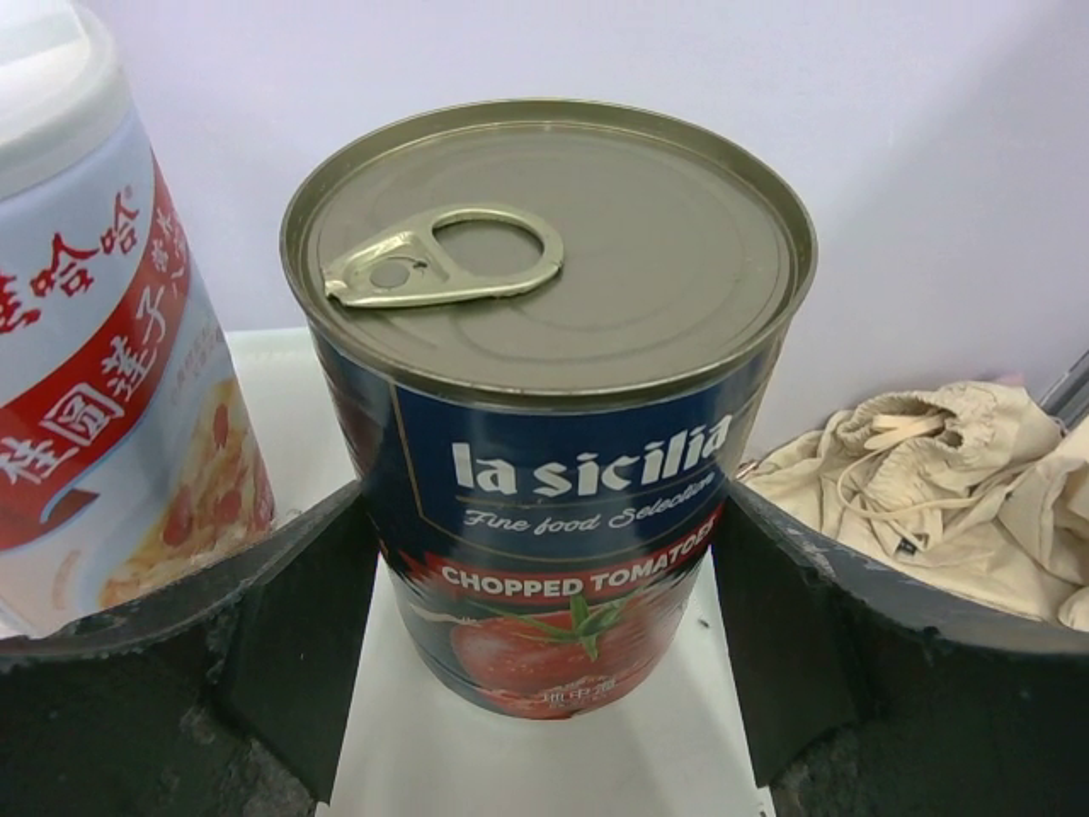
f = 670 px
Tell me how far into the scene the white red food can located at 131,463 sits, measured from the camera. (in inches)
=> 4.6
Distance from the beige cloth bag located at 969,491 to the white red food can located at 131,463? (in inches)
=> 23.6
